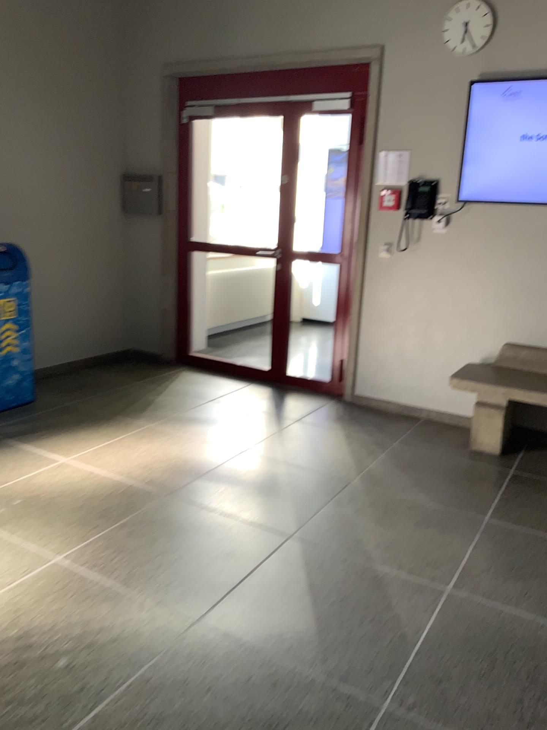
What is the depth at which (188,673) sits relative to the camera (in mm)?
1884

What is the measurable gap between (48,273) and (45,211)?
48cm

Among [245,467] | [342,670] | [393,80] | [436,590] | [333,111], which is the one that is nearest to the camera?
[342,670]

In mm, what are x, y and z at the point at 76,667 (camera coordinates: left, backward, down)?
(613, -1894, 942)

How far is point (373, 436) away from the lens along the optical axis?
3.96m

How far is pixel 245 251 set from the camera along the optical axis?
4.98 meters

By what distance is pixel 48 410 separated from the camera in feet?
13.5

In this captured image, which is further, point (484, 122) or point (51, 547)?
point (484, 122)

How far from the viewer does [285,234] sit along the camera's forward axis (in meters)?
4.71

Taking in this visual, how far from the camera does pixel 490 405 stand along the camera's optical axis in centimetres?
360

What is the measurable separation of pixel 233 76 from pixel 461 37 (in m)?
1.75

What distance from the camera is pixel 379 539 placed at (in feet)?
8.88

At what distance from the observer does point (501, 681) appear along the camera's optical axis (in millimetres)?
1903

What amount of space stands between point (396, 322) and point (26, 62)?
328cm

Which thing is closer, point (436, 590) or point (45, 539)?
point (436, 590)

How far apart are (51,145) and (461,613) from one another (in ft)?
14.3

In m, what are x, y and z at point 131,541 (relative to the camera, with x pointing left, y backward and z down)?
(0.61, -2.59, 0.76)

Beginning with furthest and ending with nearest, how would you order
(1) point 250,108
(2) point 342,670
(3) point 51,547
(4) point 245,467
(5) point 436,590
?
(1) point 250,108 > (4) point 245,467 > (3) point 51,547 > (5) point 436,590 > (2) point 342,670

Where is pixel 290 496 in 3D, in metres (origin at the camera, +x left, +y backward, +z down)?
(-0.08, -3.07, 0.67)

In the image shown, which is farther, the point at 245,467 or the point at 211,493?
the point at 245,467

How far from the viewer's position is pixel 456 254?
405 cm

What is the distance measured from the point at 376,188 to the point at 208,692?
3381 mm

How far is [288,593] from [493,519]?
3.87ft
